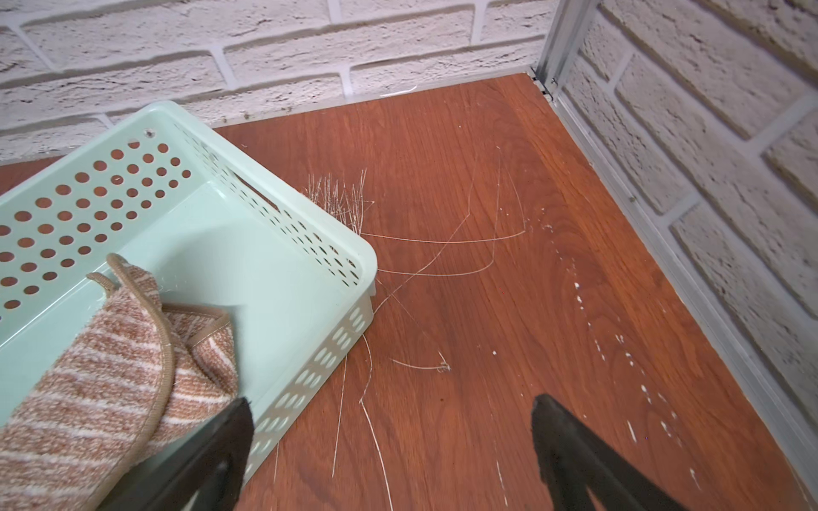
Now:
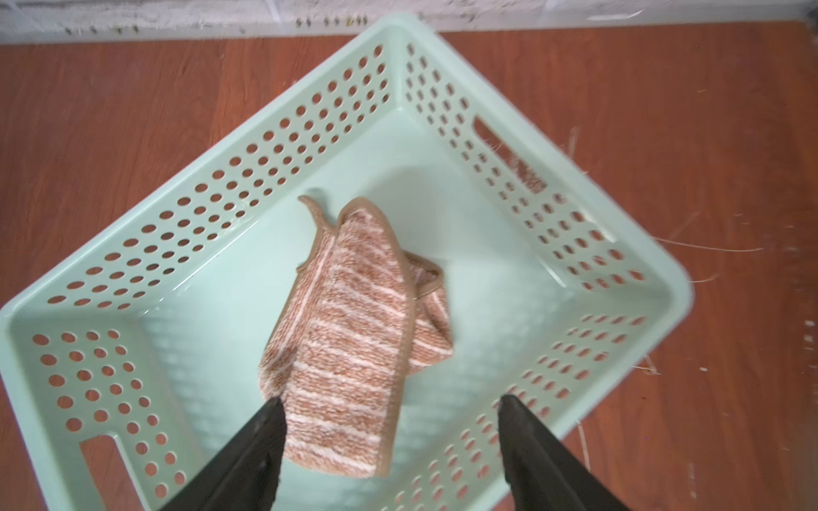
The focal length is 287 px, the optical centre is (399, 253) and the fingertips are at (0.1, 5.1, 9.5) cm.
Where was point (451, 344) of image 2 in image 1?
[228, 391]
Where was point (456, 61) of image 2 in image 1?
[208, 131]
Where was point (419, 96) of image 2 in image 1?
[212, 169]
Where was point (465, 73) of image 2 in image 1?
[214, 140]
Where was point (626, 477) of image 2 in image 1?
[434, 502]
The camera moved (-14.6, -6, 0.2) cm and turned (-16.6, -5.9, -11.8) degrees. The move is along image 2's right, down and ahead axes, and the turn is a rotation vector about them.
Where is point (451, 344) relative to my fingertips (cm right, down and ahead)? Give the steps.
Match in image 1: (228, 391)
Lens distortion: small
Corrected for the turn = (228, 391) rotated by (16.6, 5.9, 11.8) degrees = (263, 265)
Parallax in x = 263 - 451 = -188 px
Pixels from centre = 263 - 399 = -136 px
Depth = (focal length * move right - pixels from centre * move ahead) / parallax = (287 * (-14.6) - (-136) * 0.2) / (-188) = (-4190.2 - (-27.2)) / (-188) = -4163 / (-188) = 22.1 cm
Right of the camera: about 4.0 cm
Down from the camera: about 6.6 cm
Offset = (right, down, depth) - fingertips = (4.0, 6.6, 22.1) - (0.1, 5.1, 9.5) = (3.9, 1.5, 12.6) cm
Would the fingertips close on that exact spot? no
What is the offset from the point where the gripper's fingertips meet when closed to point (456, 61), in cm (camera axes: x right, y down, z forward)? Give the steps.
Match in image 1: (208, 131)
Lens distortion: small
Corrected for the turn = (208, 131) rotated by (16.6, 5.9, 11.8) degrees = (255, -14)
Parallax in x = 255 - 456 = -201 px
Pixels from centre = 255 - 399 = -144 px
Depth = (focal length * move right - pixels from centre * move ahead) / parallax = (287 * (-14.6) - (-144) * 0.2) / (-201) = (-4190.2 - (-28.8)) / (-201) = -4161.4 / (-201) = 20.7 cm
Right of the camera: about 4.1 cm
Down from the camera: about -12.9 cm
Offset = (right, down, depth) - fingertips = (4.1, -12.9, 20.7) - (0.1, 5.1, 9.5) = (4.0, -18.0, 11.2) cm
Would the fingertips close on that exact spot? no
